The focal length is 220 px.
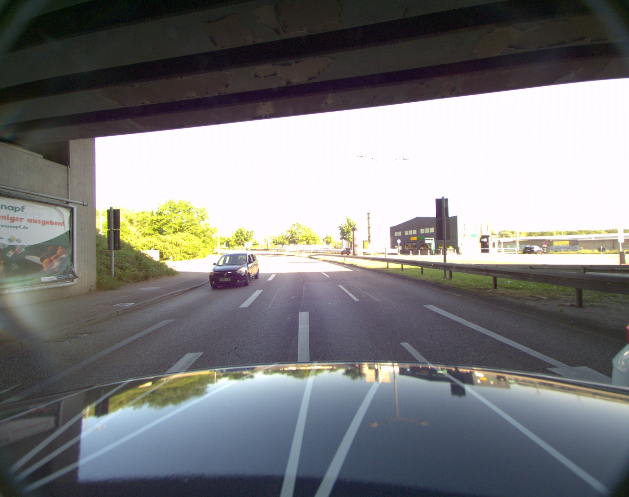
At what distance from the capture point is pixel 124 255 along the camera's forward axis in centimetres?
1321

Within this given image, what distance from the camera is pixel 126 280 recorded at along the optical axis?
34.0ft

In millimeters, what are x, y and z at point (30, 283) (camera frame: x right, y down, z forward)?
(-8294, 954, 6429)

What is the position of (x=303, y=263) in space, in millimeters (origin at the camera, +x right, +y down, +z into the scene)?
(-1591, 1596, 28918)

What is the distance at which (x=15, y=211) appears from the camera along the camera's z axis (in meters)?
6.15

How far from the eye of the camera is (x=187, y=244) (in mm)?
43526

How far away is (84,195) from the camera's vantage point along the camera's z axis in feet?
26.4

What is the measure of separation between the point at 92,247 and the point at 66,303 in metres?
2.25

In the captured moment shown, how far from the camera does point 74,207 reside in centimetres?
715

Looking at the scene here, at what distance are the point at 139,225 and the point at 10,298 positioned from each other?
55.4 m

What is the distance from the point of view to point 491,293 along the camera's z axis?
21.7 ft

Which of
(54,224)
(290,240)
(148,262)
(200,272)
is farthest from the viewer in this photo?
(290,240)

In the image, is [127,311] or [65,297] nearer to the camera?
[127,311]

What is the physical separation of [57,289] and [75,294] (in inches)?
29.0

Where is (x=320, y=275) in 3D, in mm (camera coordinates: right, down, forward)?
(334, 1594, 14158)

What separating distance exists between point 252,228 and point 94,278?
49.8m

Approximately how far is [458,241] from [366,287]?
40.3 meters

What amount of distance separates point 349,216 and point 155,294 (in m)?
49.8

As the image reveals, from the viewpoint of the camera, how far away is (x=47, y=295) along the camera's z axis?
6.93 m

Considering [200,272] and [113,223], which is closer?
[113,223]

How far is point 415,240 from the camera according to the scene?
49.9m

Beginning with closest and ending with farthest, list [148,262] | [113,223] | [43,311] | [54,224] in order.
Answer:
[43,311]
[54,224]
[113,223]
[148,262]

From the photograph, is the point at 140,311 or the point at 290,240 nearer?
the point at 140,311
